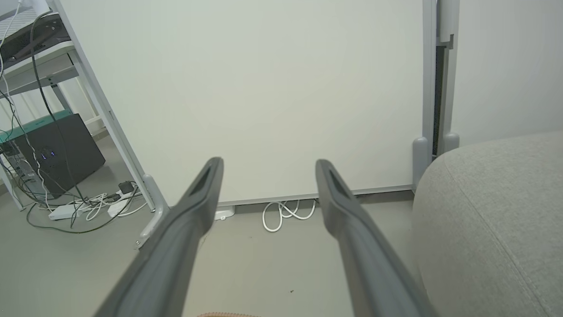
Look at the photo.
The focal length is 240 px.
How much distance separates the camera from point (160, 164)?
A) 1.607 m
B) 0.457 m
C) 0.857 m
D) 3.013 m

C

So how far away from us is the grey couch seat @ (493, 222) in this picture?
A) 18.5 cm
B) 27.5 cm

B

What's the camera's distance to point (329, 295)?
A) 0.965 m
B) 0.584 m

B

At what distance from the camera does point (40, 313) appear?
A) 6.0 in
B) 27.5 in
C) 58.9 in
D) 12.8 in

B

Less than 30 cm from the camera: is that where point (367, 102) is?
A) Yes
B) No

B

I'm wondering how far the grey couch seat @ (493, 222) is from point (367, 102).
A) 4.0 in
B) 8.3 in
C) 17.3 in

C

